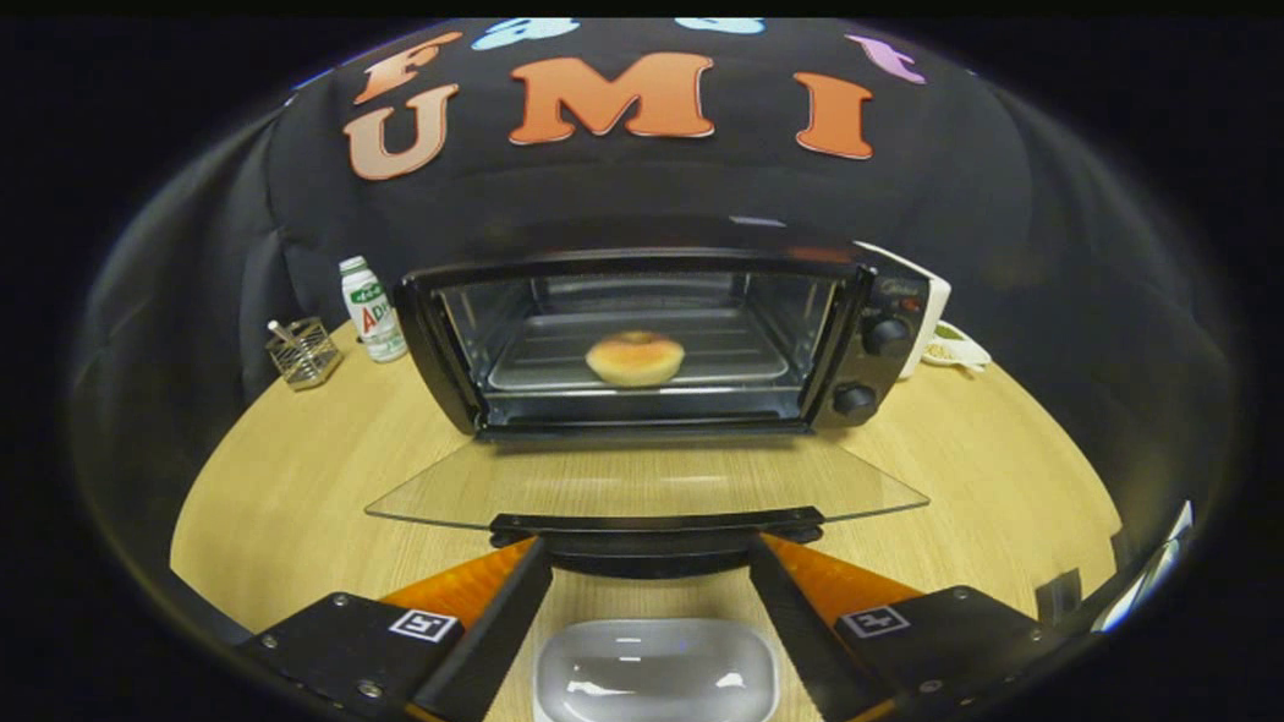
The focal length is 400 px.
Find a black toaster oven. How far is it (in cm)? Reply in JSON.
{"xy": [641, 268], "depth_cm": 22.5}
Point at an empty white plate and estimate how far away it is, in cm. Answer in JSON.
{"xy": [656, 681], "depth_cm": 17.6}
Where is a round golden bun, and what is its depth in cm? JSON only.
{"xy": [635, 357], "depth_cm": 28.5}
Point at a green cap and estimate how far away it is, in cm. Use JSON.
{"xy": [355, 264], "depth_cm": 38.9}
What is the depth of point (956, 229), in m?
0.661
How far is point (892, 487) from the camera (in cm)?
29.8
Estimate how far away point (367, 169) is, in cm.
58.9
